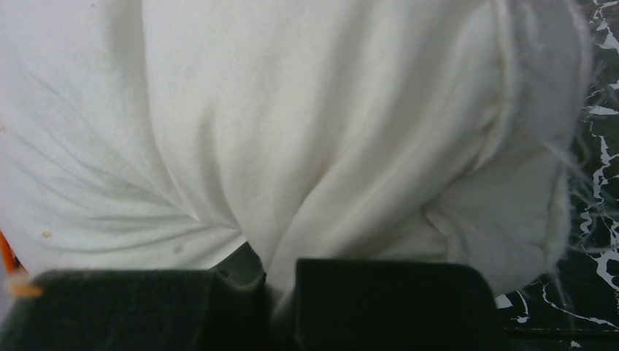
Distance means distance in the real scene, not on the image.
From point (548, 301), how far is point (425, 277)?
0.252 m

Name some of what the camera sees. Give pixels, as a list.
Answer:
- pillow (292,110)

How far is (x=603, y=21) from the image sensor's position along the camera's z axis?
0.564 feet

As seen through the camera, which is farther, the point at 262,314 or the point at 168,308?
the point at 262,314

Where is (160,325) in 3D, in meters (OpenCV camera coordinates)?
(-0.014, 0.014, 0.030)

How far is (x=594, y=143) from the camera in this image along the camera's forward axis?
0.185 metres

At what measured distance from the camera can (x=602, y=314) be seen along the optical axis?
200 millimetres

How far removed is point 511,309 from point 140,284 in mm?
277

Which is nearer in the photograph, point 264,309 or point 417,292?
point 417,292

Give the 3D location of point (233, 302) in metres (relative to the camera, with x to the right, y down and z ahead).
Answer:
(-0.011, 0.018, 0.045)

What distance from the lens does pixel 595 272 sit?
198mm

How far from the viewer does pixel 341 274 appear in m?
0.034

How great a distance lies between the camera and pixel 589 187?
0.191m

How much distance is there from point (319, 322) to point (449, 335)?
0.040 ft

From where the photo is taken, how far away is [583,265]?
20.1 cm

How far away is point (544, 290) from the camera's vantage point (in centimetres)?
21.8
